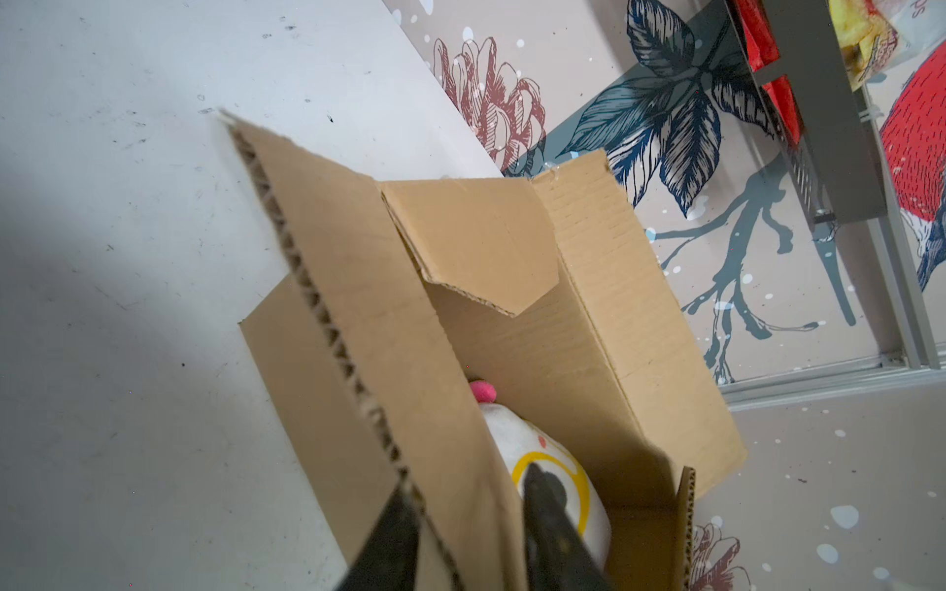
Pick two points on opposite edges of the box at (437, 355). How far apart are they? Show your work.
Real span ≈ 31.0 cm
Opposite edges: (252, 354), (701, 357)
Apparent span = √((701 - 252)² + (357 - 354)²) = 449 px
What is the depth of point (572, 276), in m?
0.222
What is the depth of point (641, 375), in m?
0.231
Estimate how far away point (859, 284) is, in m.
0.547
